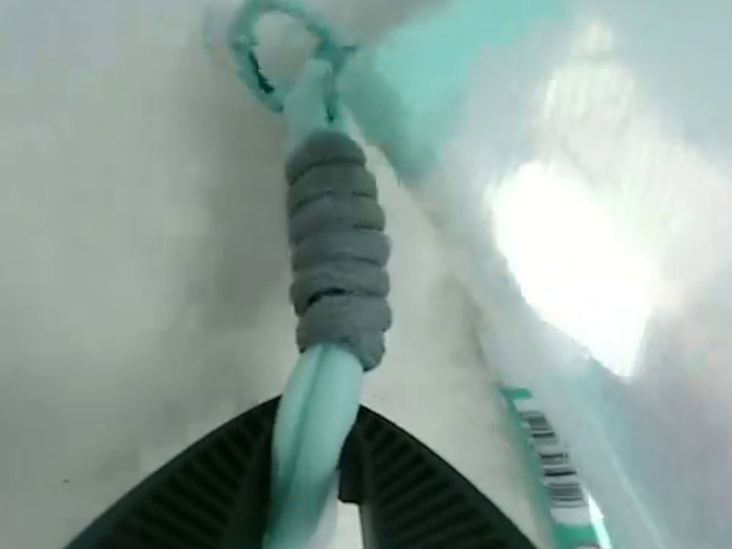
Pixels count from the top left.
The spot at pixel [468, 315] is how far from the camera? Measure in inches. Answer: 5.7 inches
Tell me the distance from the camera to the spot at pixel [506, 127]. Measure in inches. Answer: 5.4 inches
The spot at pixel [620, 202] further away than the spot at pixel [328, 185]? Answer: yep
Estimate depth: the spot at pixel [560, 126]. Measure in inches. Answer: 5.4 inches
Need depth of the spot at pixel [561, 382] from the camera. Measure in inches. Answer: 5.8 inches
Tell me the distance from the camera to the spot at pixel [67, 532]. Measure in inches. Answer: 6.0 inches
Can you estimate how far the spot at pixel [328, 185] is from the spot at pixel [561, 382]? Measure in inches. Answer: 2.8 inches
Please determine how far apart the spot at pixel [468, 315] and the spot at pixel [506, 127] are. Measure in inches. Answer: 1.6 inches
